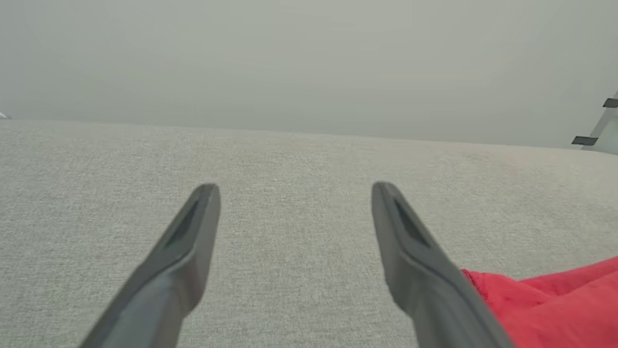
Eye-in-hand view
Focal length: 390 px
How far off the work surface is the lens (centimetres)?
19.9

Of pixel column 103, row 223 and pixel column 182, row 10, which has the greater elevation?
pixel column 182, row 10

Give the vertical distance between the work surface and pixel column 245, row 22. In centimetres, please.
6.2

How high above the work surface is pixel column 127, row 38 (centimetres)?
2.0

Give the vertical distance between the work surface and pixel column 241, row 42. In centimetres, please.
3.1

